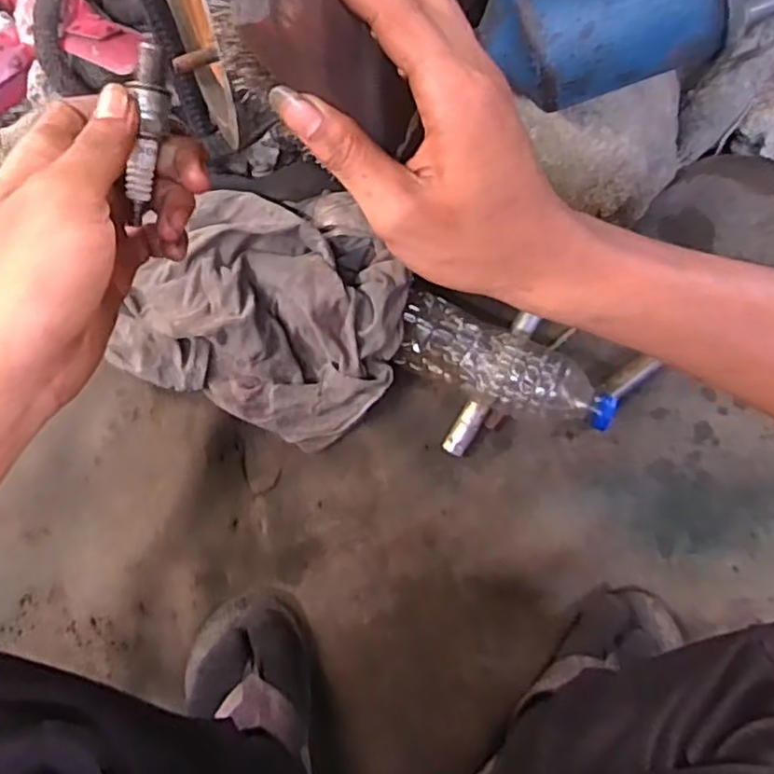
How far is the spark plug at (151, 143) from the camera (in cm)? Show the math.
Opposite edges: (149, 38), (140, 224)
Actual span ~ 7.8 cm
Span in pixels = sqrt((149 - 140)**2 + (224 - 38)**2) = 186 px
Focal length ~ 660 px
Depth = focal length * actual span / span in pixels = 660 * 7.8 / 186 = 27.7 cm
